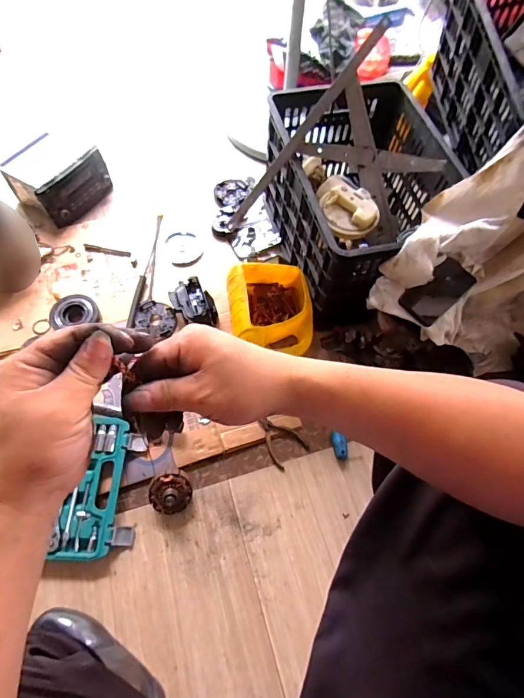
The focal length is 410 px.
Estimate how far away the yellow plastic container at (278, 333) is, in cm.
90.6
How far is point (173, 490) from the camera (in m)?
0.72
